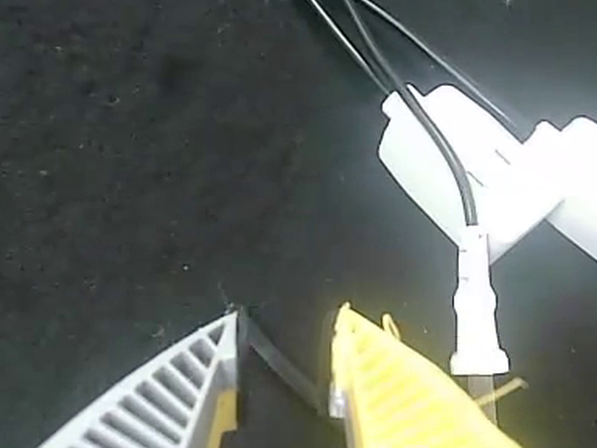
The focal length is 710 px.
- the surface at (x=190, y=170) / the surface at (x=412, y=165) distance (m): 0.062
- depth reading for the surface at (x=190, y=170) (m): 0.198
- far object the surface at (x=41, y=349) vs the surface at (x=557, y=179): surface at (x=557, y=179)
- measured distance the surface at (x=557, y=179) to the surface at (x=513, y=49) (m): 0.061
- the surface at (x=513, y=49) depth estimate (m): 0.239
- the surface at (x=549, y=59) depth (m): 0.241
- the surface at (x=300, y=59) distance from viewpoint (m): 0.219
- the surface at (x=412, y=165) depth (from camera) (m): 0.198
